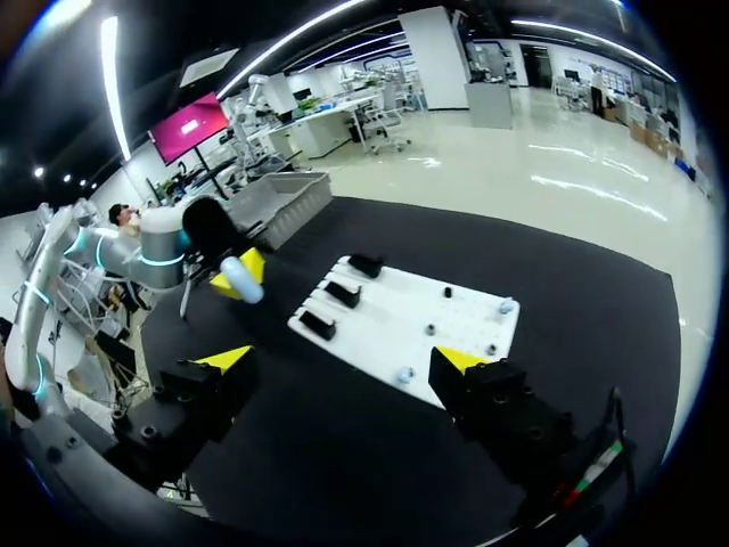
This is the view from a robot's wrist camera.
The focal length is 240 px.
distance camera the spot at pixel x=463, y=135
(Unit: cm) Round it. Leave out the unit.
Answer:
271
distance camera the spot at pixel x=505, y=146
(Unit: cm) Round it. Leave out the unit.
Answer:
220
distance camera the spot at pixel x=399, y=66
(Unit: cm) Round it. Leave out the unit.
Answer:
395
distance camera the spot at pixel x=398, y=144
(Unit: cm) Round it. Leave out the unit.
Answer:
288
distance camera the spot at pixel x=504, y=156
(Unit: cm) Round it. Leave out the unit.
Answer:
202
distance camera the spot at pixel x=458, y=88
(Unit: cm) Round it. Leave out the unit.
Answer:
327
